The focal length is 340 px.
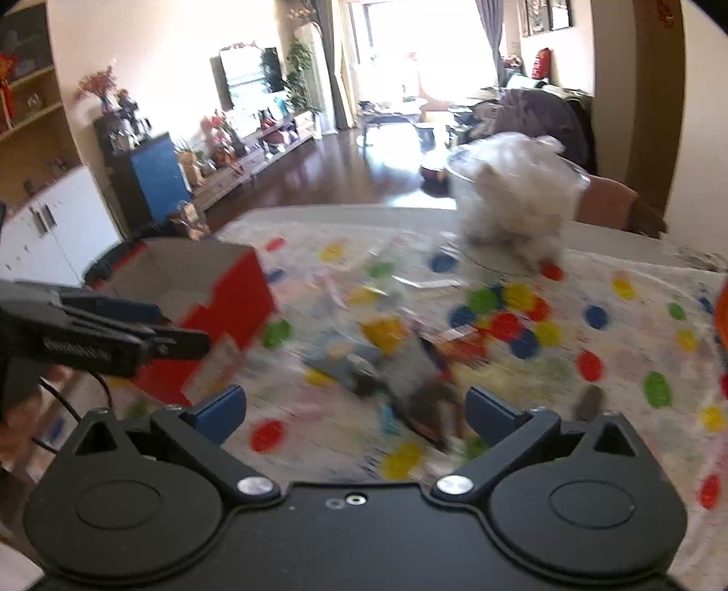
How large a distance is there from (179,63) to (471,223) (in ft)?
10.452

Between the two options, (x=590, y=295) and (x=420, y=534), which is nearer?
(x=420, y=534)

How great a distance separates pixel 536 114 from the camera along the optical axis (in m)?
1.423

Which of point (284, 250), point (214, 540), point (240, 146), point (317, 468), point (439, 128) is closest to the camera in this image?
point (214, 540)

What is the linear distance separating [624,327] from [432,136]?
394.0cm

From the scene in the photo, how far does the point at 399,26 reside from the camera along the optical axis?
3294 mm

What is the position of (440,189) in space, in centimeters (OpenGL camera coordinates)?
(65.2, 94.1, -247.7)

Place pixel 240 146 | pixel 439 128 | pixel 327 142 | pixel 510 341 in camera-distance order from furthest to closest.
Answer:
pixel 327 142
pixel 439 128
pixel 240 146
pixel 510 341

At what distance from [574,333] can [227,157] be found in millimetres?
3137

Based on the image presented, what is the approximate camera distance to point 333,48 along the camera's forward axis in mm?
3664

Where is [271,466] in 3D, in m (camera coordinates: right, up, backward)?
(-0.085, -0.156, -0.305)

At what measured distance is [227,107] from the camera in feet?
9.484

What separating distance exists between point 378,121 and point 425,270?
3212 mm

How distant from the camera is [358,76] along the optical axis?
12.951 feet

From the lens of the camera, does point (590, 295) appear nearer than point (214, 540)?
No

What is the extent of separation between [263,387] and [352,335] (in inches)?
5.06

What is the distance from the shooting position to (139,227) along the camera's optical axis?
6.877ft

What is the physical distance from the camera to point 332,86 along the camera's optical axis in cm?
408.3

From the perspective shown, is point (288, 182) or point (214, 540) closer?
point (214, 540)

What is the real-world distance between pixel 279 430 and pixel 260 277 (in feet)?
0.674

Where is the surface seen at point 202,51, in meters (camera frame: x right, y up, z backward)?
(-1.501, 2.516, -2.325)

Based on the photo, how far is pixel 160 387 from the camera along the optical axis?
323mm

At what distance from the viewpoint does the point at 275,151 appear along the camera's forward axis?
11.190 feet
